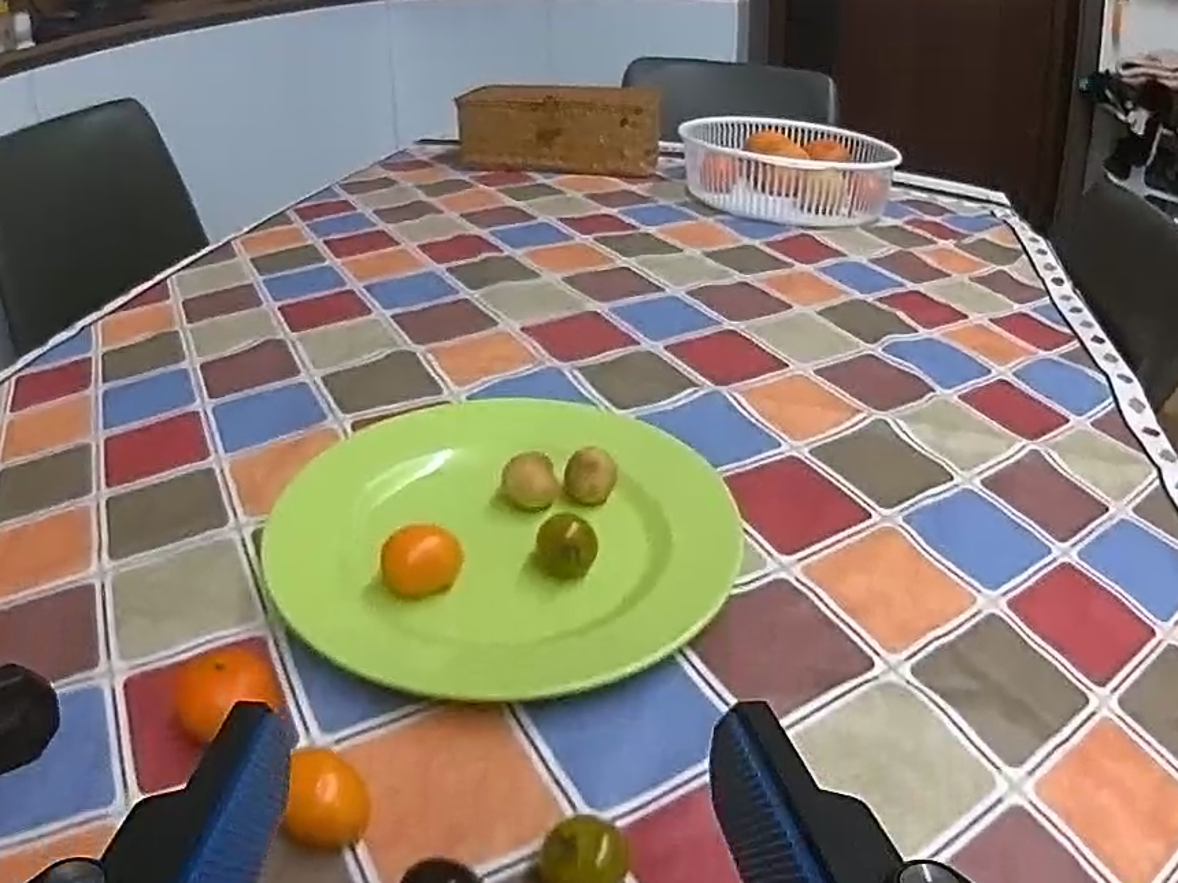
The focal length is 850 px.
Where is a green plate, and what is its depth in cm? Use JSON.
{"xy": [506, 634], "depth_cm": 34.5}
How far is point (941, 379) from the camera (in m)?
0.534
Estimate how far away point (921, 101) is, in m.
2.006
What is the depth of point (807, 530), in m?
0.402
